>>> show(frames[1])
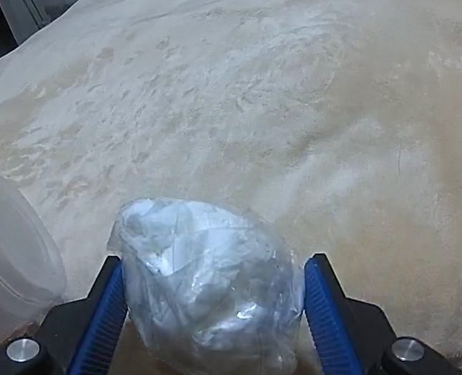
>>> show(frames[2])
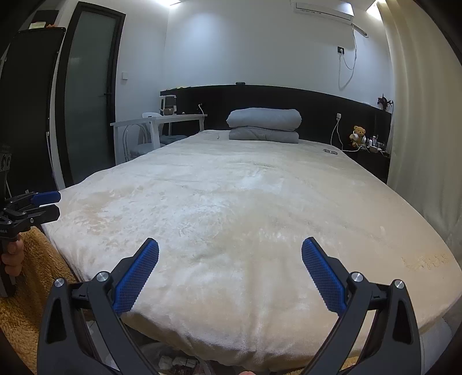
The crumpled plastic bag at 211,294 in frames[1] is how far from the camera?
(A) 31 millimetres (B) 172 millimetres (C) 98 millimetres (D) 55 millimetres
C
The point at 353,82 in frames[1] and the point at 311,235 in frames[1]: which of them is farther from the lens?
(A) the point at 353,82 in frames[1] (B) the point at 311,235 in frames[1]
A
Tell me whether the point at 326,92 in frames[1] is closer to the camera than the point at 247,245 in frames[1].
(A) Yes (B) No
B
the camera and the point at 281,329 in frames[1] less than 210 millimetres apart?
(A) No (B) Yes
B
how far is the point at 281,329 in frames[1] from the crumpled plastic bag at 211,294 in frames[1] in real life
24 millimetres.
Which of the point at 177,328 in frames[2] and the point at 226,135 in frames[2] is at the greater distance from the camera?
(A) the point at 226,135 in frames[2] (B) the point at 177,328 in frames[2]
A
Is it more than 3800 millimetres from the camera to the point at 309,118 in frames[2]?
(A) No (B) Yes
A
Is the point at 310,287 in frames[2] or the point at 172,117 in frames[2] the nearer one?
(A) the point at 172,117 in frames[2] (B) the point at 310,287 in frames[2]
B
